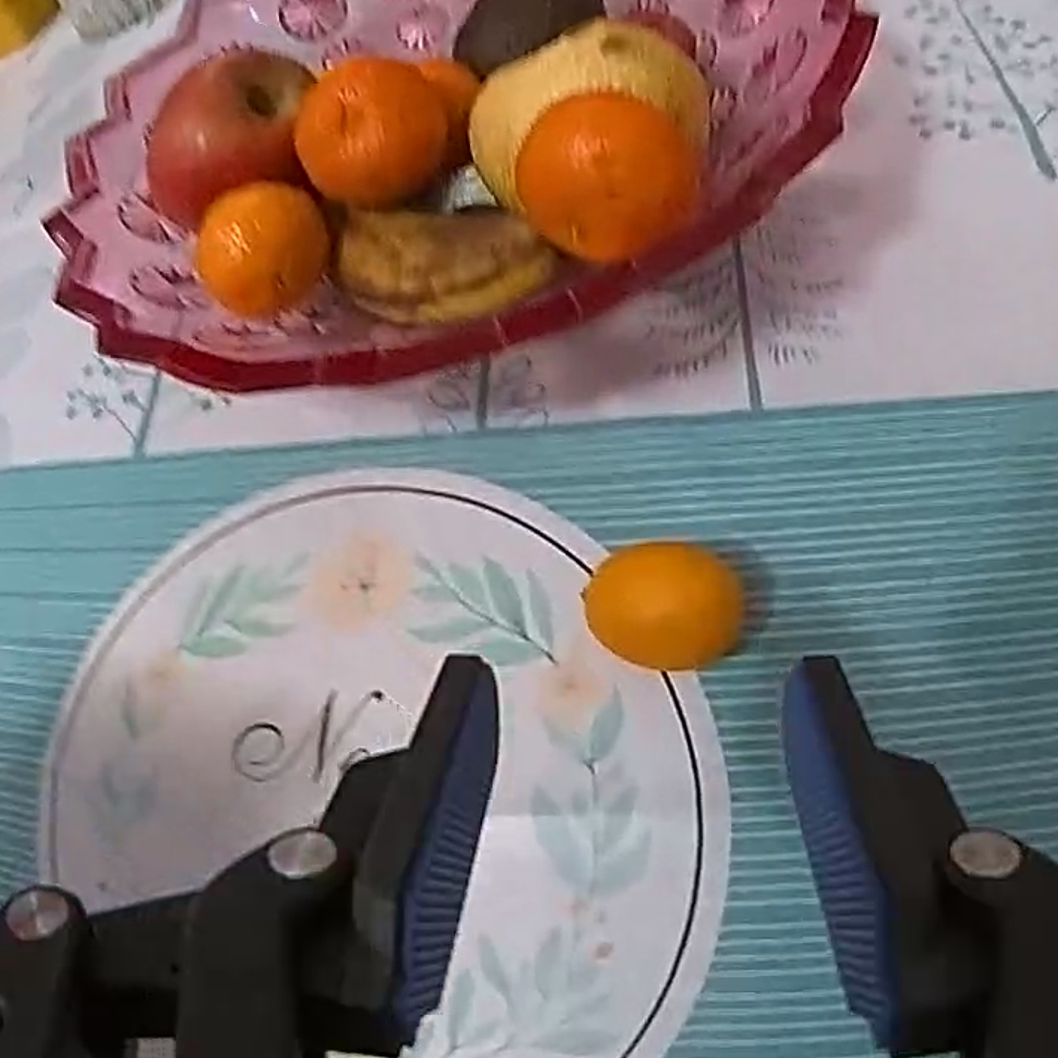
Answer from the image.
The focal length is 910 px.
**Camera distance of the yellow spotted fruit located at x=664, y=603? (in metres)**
0.203 metres

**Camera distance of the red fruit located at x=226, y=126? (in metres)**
0.249 metres

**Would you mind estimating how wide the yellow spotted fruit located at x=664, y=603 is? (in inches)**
1.5 inches

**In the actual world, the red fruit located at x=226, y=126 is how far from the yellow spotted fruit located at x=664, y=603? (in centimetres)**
19.4 centimetres

